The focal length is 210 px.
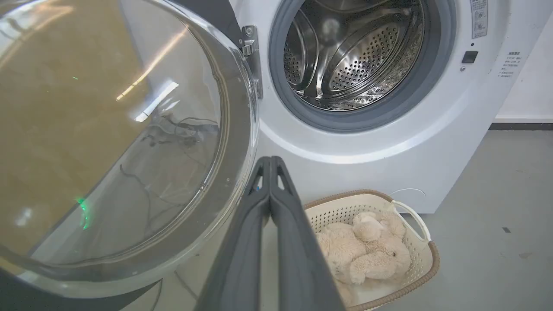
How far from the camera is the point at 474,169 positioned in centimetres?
80.2

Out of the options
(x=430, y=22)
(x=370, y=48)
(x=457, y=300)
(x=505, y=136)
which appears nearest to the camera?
(x=430, y=22)

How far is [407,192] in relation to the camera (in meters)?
0.58

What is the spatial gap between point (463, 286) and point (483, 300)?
0.150 ft

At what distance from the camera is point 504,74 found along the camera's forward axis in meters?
0.37

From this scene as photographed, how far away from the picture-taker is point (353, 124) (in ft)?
1.59

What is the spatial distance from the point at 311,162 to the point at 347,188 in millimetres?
137

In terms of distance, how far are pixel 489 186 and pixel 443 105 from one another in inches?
21.97

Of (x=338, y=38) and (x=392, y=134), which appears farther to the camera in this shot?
(x=338, y=38)

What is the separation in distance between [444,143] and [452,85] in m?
0.13

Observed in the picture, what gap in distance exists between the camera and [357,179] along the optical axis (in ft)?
1.84

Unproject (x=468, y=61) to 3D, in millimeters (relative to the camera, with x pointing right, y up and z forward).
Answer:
(364, 168, 381)

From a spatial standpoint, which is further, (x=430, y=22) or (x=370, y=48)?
(x=370, y=48)

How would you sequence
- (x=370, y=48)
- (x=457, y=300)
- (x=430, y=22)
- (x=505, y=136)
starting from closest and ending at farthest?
(x=430, y=22)
(x=457, y=300)
(x=370, y=48)
(x=505, y=136)

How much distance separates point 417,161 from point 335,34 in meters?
0.48

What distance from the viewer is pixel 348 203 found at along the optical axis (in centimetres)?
56.2

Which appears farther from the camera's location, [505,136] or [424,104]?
[505,136]

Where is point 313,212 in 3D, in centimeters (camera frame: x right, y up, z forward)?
(9.8, -15.7, 53.7)

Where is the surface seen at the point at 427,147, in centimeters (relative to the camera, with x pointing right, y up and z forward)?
(35.4, 0.7, 48.3)

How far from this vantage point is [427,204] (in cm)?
60.5

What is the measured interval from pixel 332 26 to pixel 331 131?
16.34 inches

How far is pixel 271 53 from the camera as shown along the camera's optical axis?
15.93 inches

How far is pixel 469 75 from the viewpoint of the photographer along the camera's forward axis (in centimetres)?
39.5
